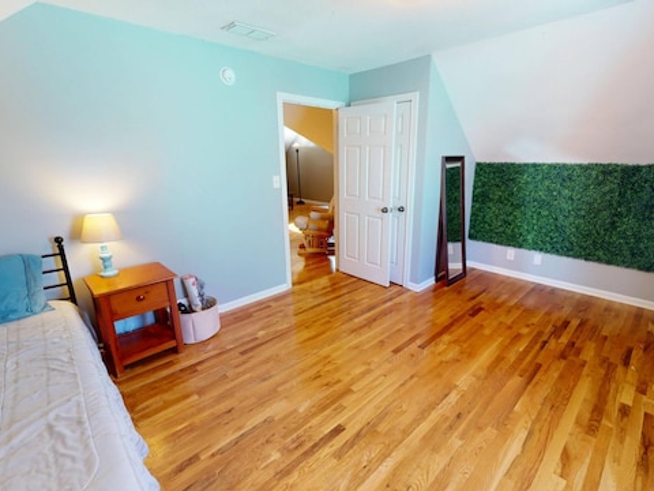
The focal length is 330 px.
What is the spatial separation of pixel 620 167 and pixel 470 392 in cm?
266

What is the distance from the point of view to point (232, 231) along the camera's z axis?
3.14 metres

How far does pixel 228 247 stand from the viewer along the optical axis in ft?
10.3

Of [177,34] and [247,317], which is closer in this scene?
[177,34]

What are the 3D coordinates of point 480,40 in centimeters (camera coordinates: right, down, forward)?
(124, -164, 260)

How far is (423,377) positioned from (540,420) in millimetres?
692

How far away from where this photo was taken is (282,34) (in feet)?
8.21

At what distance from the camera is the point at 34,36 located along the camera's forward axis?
2093 millimetres

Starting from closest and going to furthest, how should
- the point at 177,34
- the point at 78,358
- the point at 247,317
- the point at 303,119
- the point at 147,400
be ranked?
the point at 78,358, the point at 147,400, the point at 177,34, the point at 247,317, the point at 303,119

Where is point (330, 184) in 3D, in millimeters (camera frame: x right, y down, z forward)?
(135, -1628, 9000)

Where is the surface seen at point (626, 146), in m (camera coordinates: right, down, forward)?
(2.67, -0.88, 2.78)

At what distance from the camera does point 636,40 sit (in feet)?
6.80

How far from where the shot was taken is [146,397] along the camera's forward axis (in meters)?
2.13

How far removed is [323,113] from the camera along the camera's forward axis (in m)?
5.01

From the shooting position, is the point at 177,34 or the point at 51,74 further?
the point at 177,34

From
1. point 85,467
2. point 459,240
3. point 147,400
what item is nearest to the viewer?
point 85,467

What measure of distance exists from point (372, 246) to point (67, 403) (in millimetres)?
2899

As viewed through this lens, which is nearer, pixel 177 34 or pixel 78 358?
pixel 78 358

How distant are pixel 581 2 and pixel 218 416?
3276mm

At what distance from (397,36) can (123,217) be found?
8.05ft

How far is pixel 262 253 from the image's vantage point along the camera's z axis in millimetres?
3392

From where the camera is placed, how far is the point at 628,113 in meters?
2.51

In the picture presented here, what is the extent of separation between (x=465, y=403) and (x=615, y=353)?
1.38 meters
